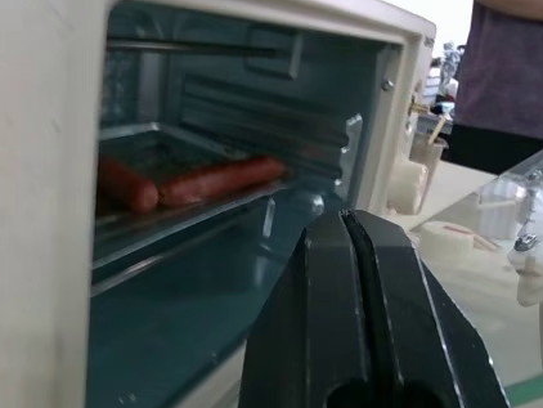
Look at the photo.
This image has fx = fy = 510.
Prompt: Please tell me whether pixel (312, 175) or the sausage tray seen at (174, 184) is farther from the camera. Reply in plain English.
Response: Pixel (312, 175), by depth.

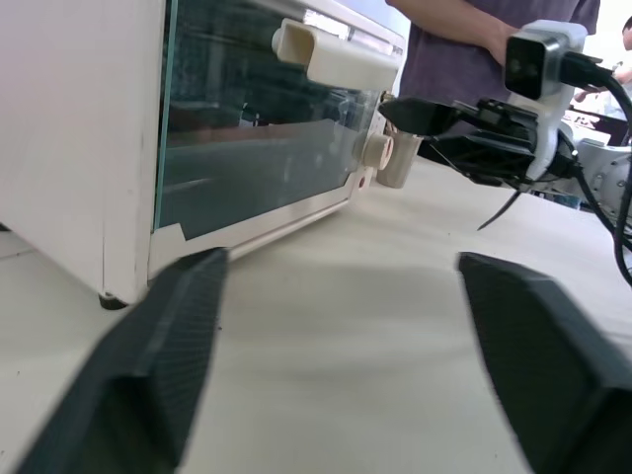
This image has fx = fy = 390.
Prompt: Please tell me whether pixel (166, 199) or pixel (590, 203) is farther from the camera. Reply in plain English.
Response: Pixel (590, 203), by depth.

